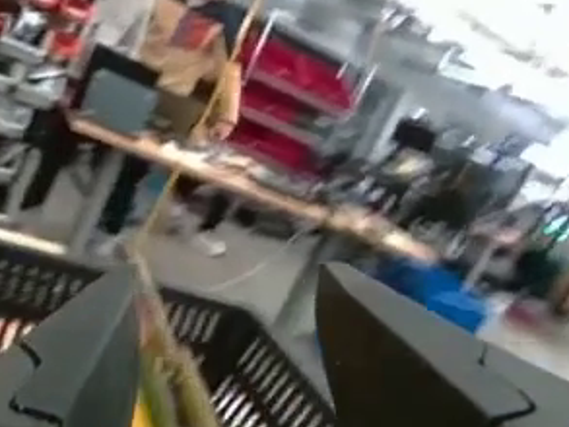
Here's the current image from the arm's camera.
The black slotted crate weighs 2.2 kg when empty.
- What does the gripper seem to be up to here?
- It seems to be reaching into or moving over a black slotted crate, perhaps to pick something up or put it down.
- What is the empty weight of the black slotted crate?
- 2.2 kg
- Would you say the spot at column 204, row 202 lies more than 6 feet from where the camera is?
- Yes.
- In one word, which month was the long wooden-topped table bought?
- Unknown
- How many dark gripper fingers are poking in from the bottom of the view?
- There are two dark gripper fingers.
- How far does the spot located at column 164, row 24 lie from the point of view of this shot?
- The range from the camera to the spot located at column 164, row 24 is 8.4 feet.
